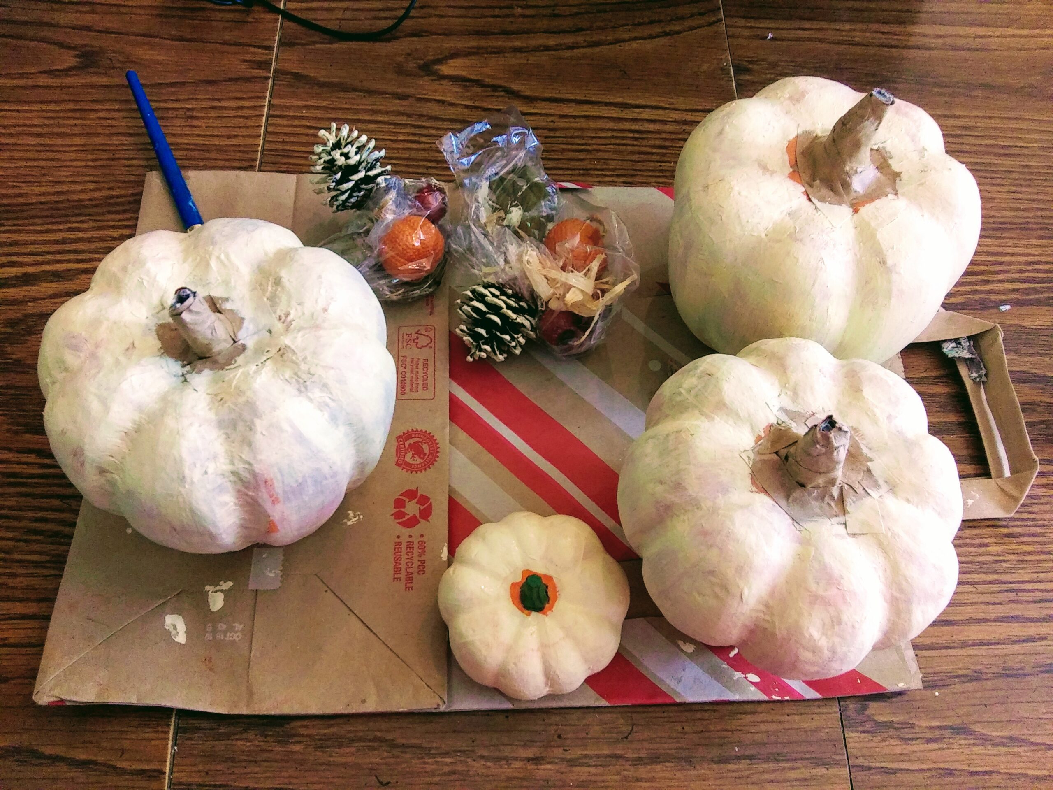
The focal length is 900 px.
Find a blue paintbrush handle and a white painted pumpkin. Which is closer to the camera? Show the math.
Blue paintbrush handle: pixel (164, 156), depth ≈ 52.1 cm
White painted pumpkin: pixel (209, 409), depth ≈ 38.1 cm
Comparison: 38.1 < 52.1
Closer: white painted pumpkin
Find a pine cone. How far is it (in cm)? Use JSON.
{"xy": [348, 166], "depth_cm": 47.7}
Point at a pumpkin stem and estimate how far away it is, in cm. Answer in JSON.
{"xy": [849, 157], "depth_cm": 41.6}
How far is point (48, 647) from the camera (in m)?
0.426
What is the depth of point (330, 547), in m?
0.451
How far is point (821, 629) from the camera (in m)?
0.370
